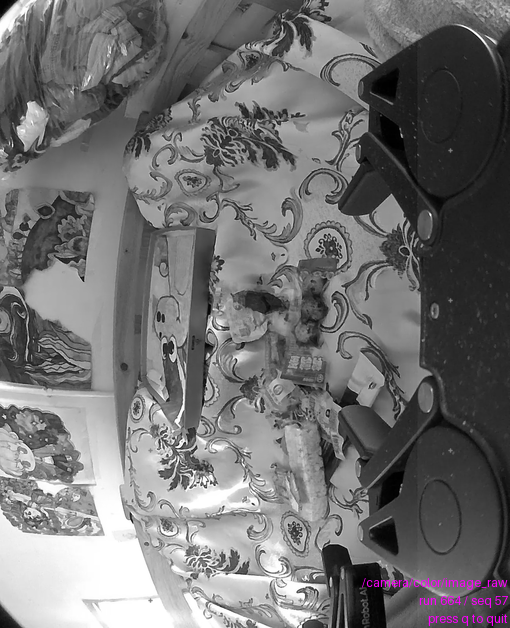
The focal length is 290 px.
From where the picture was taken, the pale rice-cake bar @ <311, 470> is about 0.303 m away.
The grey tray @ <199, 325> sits 0.470 m from the camera.
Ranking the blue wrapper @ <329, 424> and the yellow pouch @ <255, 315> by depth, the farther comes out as the yellow pouch.
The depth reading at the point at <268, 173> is 0.386 m.
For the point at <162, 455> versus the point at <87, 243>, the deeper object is the point at <87, 243>.
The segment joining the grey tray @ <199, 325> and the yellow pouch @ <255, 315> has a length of 0.116 m.
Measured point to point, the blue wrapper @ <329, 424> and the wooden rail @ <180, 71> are 0.681 m apart.
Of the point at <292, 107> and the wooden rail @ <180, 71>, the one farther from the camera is the wooden rail @ <180, 71>.
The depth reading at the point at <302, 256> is 0.365 m.
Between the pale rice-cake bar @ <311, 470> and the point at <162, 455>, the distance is 0.374 m.
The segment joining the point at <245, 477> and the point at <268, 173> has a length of 0.475 m.
